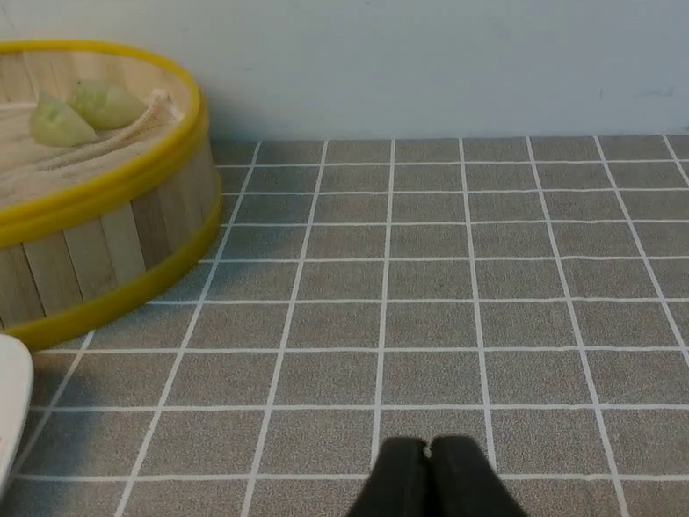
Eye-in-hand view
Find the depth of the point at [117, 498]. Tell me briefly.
0.306 m.
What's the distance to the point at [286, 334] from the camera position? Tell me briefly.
About 0.384 m.
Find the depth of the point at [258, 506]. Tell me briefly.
The point at [258, 506] sits about 0.297 m away.
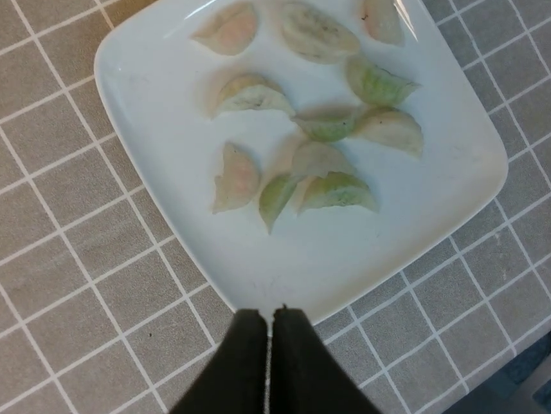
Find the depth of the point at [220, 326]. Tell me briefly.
0.388 m.
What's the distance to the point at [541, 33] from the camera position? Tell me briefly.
About 0.465 m.
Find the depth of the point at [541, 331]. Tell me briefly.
The point at [541, 331] sits about 0.440 m away.
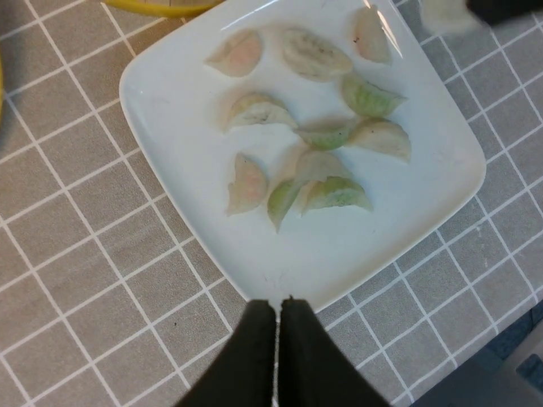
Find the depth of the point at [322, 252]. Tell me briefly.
0.392 m.
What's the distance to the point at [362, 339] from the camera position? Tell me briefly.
About 0.398 m.
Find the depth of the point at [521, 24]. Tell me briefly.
The point at [521, 24] sits about 0.459 m away.
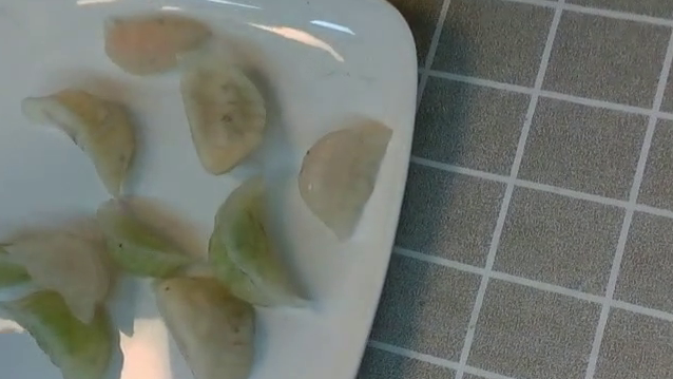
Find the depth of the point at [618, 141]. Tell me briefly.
0.370 m.
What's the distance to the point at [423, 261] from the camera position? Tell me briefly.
About 0.375 m.
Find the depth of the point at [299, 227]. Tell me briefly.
The point at [299, 227] sits about 0.382 m away.
